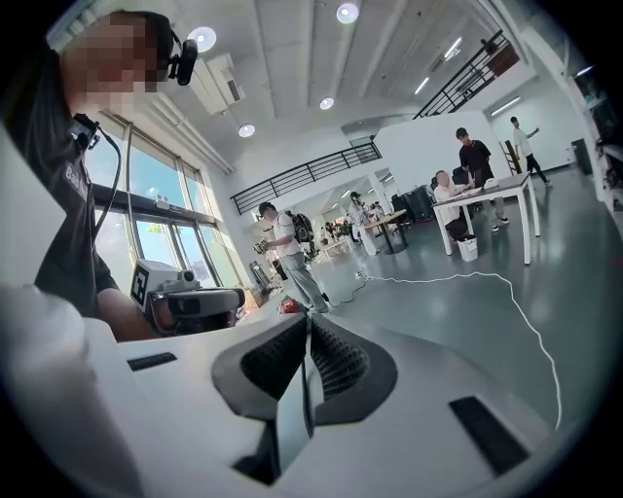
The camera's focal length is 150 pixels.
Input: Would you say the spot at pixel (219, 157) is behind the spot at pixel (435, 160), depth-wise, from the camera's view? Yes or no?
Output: yes
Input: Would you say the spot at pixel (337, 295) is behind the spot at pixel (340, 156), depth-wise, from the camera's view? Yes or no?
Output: no
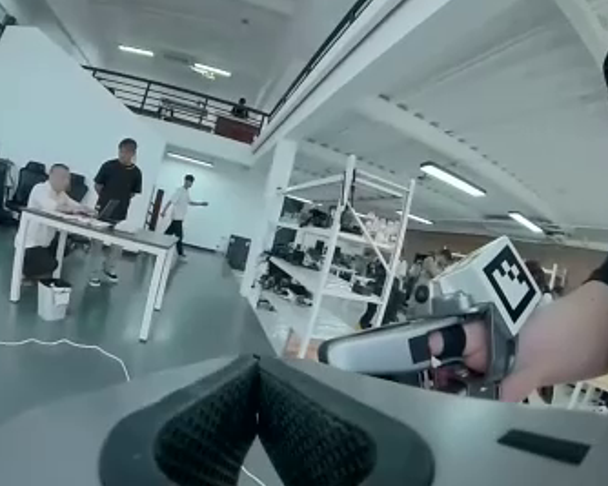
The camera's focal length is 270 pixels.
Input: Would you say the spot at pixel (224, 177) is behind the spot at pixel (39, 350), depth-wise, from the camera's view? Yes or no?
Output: yes
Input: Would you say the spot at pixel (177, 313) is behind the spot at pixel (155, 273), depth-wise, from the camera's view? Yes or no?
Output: yes
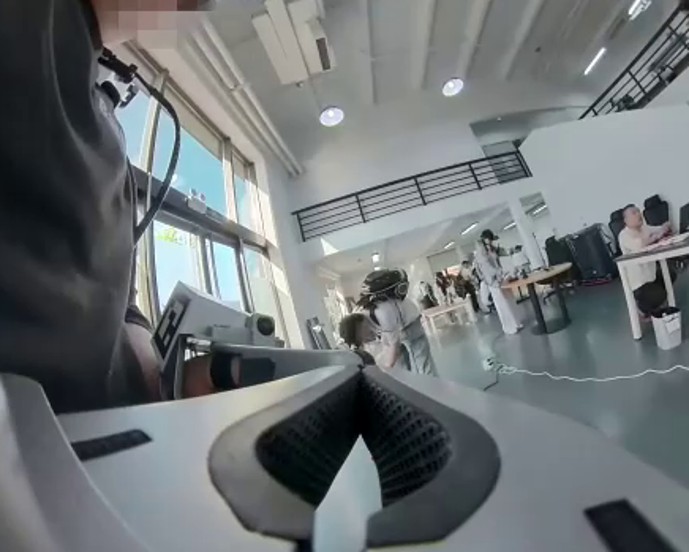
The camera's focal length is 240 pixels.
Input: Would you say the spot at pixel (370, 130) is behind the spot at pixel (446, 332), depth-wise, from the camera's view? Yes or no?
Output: yes
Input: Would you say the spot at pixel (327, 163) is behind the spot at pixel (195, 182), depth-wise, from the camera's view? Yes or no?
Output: yes
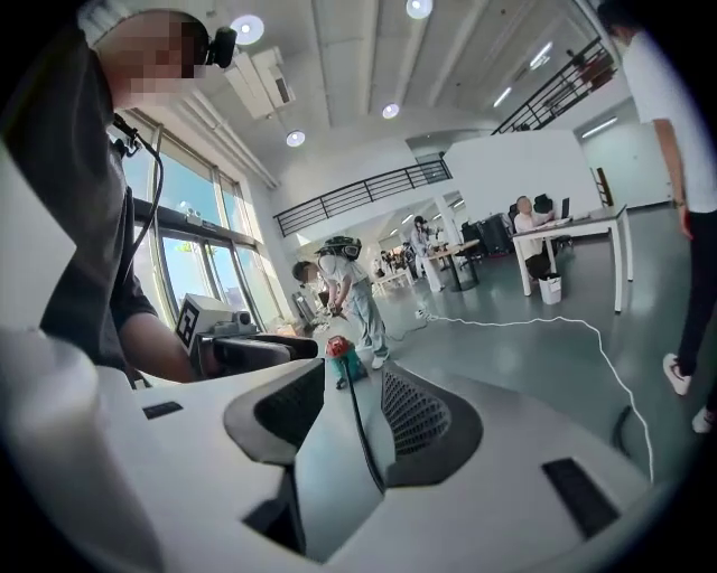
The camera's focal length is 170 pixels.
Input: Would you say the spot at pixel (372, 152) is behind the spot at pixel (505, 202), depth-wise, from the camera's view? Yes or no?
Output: yes
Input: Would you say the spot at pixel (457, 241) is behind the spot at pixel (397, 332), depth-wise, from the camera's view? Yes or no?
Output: yes
